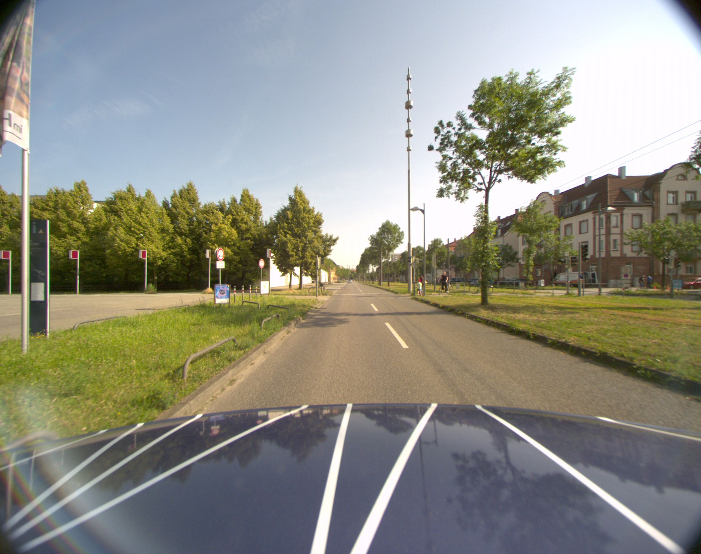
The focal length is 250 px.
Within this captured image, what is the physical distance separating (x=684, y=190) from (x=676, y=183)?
57.2 inches

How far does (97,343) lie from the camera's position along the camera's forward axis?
5.41 metres

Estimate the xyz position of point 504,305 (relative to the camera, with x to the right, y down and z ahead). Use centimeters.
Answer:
(790, 144, 1283)

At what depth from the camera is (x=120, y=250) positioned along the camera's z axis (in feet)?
73.6

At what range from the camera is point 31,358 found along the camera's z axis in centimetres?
488

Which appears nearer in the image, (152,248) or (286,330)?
(286,330)

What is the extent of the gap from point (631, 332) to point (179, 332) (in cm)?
1182

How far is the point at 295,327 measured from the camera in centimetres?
826

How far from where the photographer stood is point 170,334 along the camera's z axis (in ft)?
22.2

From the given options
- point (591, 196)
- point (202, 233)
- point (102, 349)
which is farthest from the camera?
point (591, 196)

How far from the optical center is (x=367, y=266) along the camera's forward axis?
72633 mm

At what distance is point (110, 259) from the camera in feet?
76.0

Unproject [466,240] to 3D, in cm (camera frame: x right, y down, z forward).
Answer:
(1592, -494, 3442)

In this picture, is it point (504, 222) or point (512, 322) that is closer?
point (512, 322)

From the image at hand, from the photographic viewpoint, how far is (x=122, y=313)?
11321 mm

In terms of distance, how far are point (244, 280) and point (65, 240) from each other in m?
16.0

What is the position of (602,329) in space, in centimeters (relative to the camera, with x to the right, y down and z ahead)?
(673, 141, 667)

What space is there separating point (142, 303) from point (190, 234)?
54.1ft

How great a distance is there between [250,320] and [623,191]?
5482 cm

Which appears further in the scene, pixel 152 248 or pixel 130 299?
pixel 152 248

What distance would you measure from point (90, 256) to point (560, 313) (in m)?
38.6

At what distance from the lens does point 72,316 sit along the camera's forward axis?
10.2 metres

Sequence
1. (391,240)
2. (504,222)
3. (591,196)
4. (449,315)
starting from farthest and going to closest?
(504,222) → (591,196) → (391,240) → (449,315)
